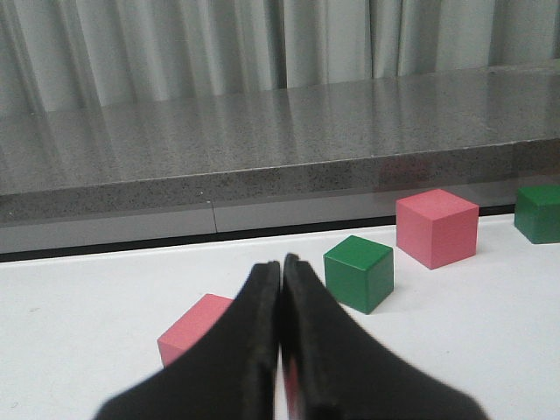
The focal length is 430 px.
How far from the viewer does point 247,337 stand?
7.9cm

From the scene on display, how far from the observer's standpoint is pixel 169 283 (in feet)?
1.619

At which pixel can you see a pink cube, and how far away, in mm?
[193,329], 323 mm

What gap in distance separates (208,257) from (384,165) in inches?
9.68

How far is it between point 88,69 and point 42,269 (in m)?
0.733

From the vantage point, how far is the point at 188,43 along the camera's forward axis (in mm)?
1127

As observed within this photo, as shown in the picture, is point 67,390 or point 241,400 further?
point 67,390

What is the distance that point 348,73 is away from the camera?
3.671 ft

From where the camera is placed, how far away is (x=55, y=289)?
506 millimetres

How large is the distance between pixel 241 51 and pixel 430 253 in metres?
0.846

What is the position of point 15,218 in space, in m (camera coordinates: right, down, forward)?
(-0.341, 0.036, 0.556)

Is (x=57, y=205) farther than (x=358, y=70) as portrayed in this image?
No

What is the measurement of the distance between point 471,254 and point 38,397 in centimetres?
43.8

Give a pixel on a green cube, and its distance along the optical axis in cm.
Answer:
[359,274], 39.4 cm

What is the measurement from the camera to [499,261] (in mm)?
463

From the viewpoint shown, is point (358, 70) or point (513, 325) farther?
point (358, 70)

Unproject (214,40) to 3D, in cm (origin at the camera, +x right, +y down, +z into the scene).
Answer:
(-16.7, -38.0, 109.1)

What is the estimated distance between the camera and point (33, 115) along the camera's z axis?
1137 mm

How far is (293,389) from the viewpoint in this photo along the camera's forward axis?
0.288ft
